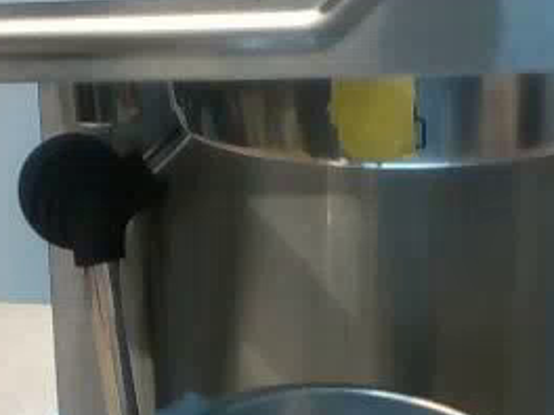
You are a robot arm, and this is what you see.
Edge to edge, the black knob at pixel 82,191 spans 2.7 cm.
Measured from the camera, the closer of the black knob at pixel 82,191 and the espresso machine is the espresso machine.
